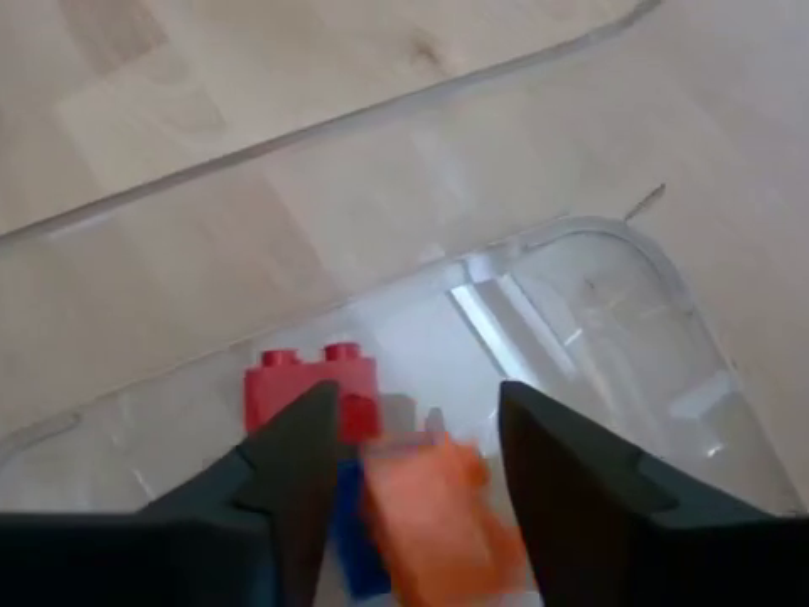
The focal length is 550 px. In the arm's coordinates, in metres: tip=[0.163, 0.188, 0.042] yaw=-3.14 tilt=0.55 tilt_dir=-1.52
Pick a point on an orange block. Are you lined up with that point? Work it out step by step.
Orange block: at (435, 503)
Where the gripper would land: (408, 403)
Error right in the image ≈ 0.003 m
Error up in the image ≈ -0.021 m
Image right, in the arm's axes = (cos(yaw), sin(yaw)) = (cos(-3.14), sin(-3.14)) = (-1.000, -0.002)
Image up, in the arm's axes = (-sin(yaw), cos(yaw)) = (0.002, -1.000)
Move = error right * image right + error up * image up = 0.003 * (-1.000, -0.002) + (-0.021) * (0.002, -1.000) = (-0.003, 0.021) m
New position = tip + move = (0.163, 0.188) + (-0.003, 0.021) = (0.160, 0.209) m
Length of the move = sqrt((-0.003)^2 + 0.021^2) = 0.021 m
Lined up (within 0.02 m)? 0.021 >= 0.02, so no
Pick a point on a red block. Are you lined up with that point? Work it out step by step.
Red block: at (277, 386)
Where the gripper would land: (408, 403)
Error right in the image ≈ -0.033 m
Error up in the image ≈ 0.003 m
Image right, in the arm's axes = (cos(yaw), sin(yaw)) = (cos(-3.14), sin(-3.14)) = (-1.000, -0.002)
Image up, in the arm's axes = (-sin(yaw), cos(yaw)) = (0.002, -1.000)
Move = error right * image right + error up * image up = -0.033 * (-1.000, -0.002) + 0.003 * (0.002, -1.000) = (0.033, -0.003) m
New position = tip + move = (0.163, 0.188) + (0.033, -0.003) = (0.196, 0.185) m
Length of the move = sqrt(0.033^2 + (-0.003)^2) = 0.033 m
Lined up (within 0.02 m)? 0.033 >= 0.02, so no
